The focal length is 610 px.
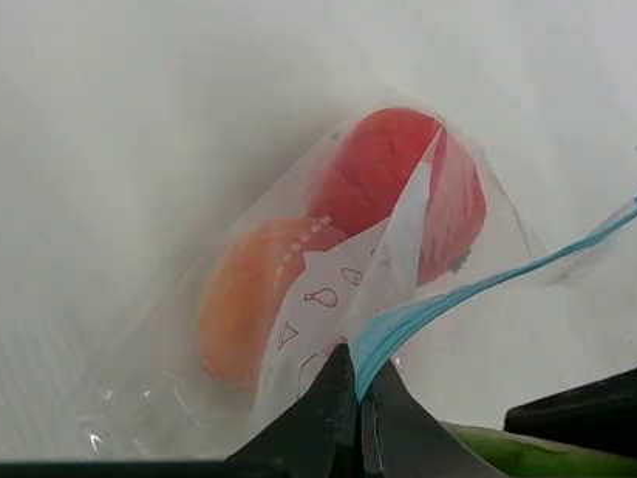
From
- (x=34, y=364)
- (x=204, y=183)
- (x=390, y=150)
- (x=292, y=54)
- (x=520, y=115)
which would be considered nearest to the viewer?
(x=34, y=364)

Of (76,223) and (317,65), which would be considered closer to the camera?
(76,223)

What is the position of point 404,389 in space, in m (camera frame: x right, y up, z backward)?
(0.016, -0.028, -0.110)

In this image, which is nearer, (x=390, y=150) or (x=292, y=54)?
(x=390, y=150)

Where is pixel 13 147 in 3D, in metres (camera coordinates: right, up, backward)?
(-0.107, 0.032, -0.220)

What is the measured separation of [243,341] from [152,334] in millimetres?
40

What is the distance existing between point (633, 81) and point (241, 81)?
0.283 m

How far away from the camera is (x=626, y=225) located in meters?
0.367

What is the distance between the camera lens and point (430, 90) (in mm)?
316

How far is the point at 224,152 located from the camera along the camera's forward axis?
0.256 metres

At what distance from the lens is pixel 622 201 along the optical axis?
0.369m

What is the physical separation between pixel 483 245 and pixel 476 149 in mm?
52

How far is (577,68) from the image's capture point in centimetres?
37.6

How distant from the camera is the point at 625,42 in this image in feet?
1.333

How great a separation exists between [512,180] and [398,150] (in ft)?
0.419

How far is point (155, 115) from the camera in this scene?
0.246 meters

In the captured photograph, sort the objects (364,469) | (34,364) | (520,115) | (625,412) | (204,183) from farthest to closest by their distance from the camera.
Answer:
(520,115)
(204,183)
(34,364)
(625,412)
(364,469)

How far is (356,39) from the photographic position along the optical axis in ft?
0.987

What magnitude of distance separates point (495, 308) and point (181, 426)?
0.167 metres

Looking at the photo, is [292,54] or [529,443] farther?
[292,54]

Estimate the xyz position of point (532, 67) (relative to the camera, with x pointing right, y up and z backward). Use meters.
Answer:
(0.127, 0.101, -0.356)

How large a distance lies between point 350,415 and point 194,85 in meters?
0.193

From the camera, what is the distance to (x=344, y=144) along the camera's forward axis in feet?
0.786
